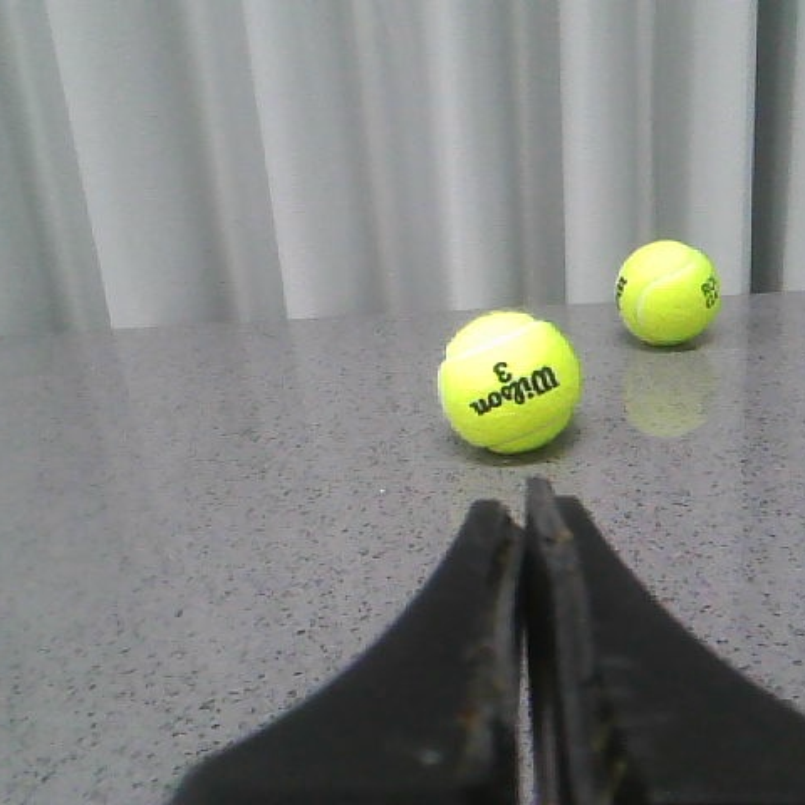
Q1. What does the Wilson tennis ball measure across? (Unit: inches)
A1. 2.6in

Q2. From the camera, how far is the Wilson tennis ball? (Unit: inches)
A2. 14.4in

